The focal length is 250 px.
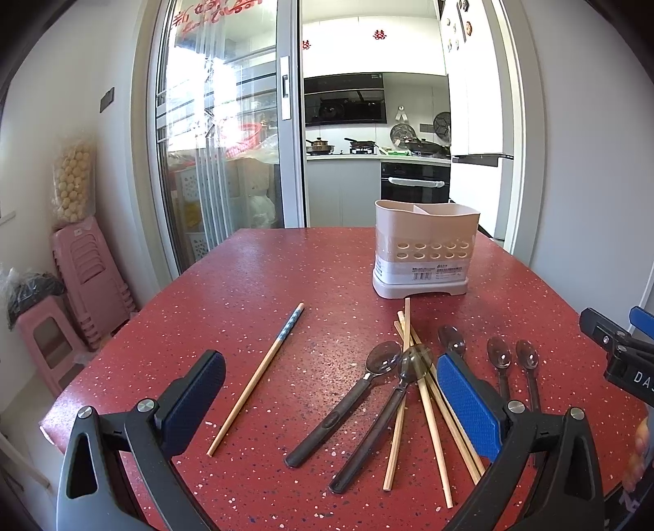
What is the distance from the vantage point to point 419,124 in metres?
2.035

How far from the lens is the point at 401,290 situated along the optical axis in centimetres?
35.8

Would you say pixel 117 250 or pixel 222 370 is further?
pixel 117 250

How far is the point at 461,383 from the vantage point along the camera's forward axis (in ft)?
0.266

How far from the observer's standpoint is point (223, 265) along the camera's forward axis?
50.7cm

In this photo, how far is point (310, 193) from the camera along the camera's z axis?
2.182 m

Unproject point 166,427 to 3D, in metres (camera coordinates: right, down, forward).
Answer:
(-0.049, 0.045, 0.054)

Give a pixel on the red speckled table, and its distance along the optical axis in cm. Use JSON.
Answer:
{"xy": [266, 286], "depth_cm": 41.4}

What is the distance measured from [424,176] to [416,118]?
764mm

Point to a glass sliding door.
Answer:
(221,142)

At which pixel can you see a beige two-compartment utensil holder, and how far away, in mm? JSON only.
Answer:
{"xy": [425, 248], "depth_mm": 328}

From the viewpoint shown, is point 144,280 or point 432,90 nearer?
point 144,280

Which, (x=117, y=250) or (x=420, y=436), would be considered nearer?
(x=420, y=436)

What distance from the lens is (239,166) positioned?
0.805 meters

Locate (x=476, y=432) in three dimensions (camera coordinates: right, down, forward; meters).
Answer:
(0.049, 0.052, 0.063)

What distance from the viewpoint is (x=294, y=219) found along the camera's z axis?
770 millimetres

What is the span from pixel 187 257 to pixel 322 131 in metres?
1.988

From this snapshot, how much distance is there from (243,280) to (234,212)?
1.798 feet

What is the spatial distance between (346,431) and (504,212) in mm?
793

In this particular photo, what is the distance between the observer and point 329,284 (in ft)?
1.355
